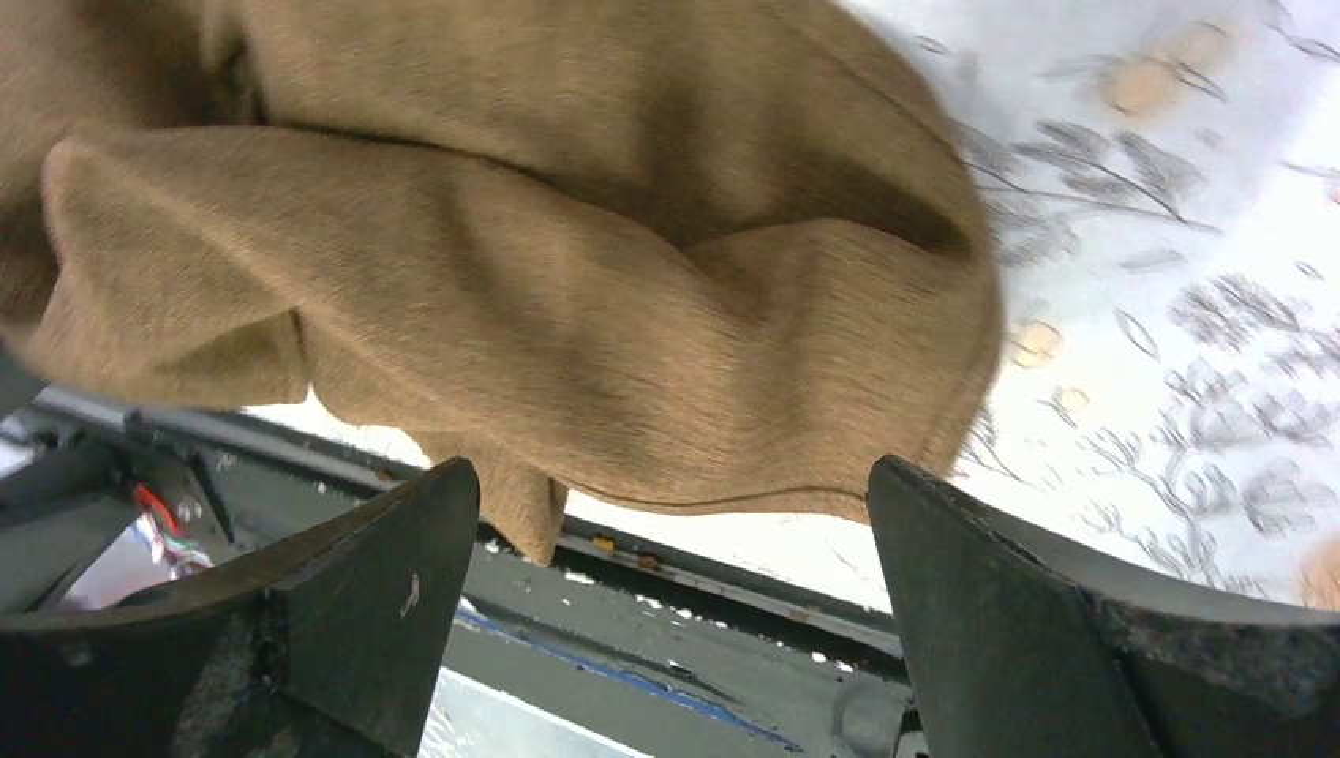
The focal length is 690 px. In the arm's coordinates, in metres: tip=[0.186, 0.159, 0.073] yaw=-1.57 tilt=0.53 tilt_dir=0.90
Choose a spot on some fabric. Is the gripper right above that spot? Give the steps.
Fabric: at (583, 228)
Where the gripper would land: (733, 388)
Error right in the picture ≈ -0.043 m
Error up in the picture ≈ 0.036 m
Picture right, in the arm's axes = (cos(yaw), sin(yaw)) = (cos(-1.57), sin(-1.57)) = (0.001, -1.000)
Picture up, in the arm's axes = (-sin(yaw), cos(yaw)) = (1.000, 0.001)
Move = error right × picture right + error up × picture up = -0.043 × (0.001, -1.000) + 0.036 × (1.000, 0.001) = (0.036, 0.043) m
Target = tip + move = (0.186, 0.159) + (0.036, 0.043) = (0.222, 0.202) m
Length of the move = √(0.036² + 0.043²) = 0.056 m
Lined up (within 0.02 m)? 0.056 ≥ 0.02, so no
